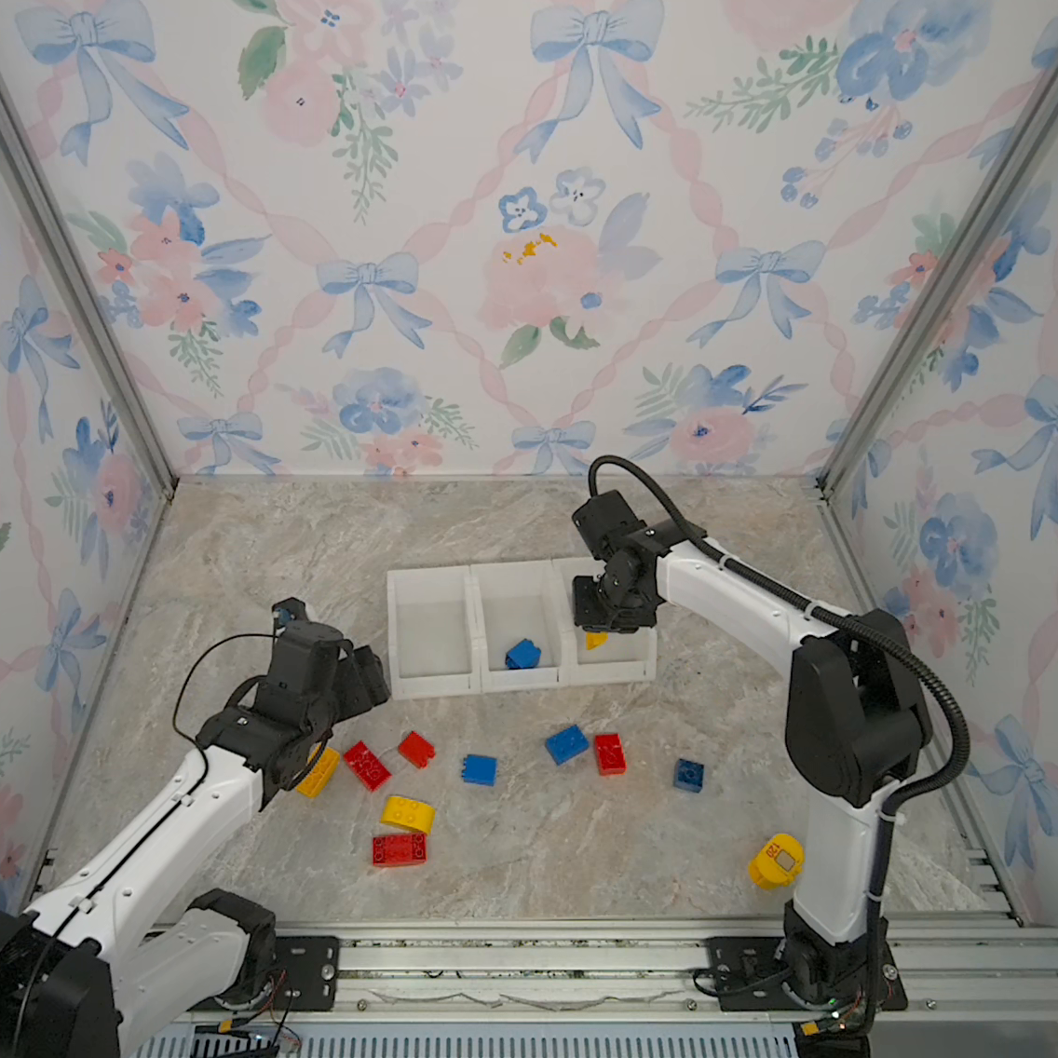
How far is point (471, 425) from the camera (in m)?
1.18
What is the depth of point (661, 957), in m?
0.77
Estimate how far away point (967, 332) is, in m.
0.95
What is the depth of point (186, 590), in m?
1.09
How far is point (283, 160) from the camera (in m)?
0.86
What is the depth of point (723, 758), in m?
0.92
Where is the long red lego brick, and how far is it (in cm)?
(369, 767), 88.9 cm
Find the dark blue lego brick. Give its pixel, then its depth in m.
(689, 776), 0.882 m
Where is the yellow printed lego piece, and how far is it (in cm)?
(777, 865), 80.1 cm
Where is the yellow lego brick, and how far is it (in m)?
(419, 815), 0.853 m
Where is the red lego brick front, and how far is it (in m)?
(386, 848), 0.829 m
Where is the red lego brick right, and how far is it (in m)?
(608, 747), 0.911 m
